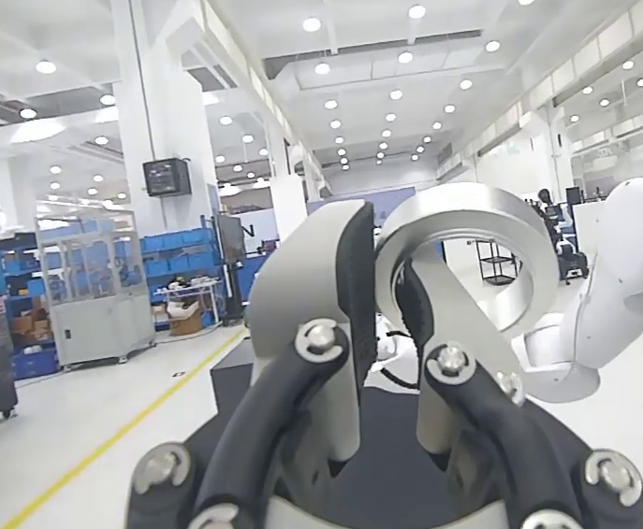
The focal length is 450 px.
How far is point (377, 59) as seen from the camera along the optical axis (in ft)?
24.528

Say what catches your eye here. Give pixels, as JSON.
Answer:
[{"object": "ring", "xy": [521, 273]}]

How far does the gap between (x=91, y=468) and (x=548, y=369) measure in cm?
316.4

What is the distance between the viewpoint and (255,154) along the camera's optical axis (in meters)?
7.947

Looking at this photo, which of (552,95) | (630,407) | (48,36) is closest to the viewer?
(630,407)

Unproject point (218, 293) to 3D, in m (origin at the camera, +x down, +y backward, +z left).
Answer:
(0.430, -6.866, 1.496)

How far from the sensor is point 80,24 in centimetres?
563.6

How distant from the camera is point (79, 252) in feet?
20.133

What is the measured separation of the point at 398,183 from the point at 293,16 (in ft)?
10.509

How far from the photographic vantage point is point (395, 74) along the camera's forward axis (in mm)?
7595

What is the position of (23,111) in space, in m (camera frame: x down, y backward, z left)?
(-2.526, -7.805, 4.903)

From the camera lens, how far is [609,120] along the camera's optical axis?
7.286 m

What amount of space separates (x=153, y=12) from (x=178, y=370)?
3.881 metres

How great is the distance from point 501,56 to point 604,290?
330.79 inches

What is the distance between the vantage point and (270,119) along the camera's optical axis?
23.846ft

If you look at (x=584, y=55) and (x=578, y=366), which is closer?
(x=578, y=366)

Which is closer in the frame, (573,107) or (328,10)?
(328,10)

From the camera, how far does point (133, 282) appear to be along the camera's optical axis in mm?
6335
